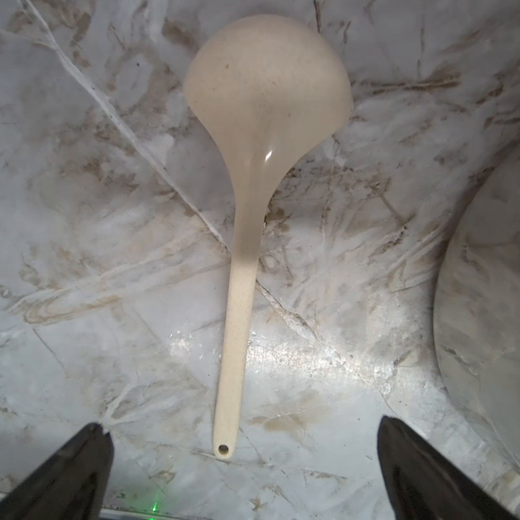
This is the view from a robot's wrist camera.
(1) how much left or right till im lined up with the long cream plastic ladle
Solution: 1cm right
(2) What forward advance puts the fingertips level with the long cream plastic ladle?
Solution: 9cm
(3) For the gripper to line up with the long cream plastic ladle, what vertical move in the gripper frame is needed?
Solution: 10cm up
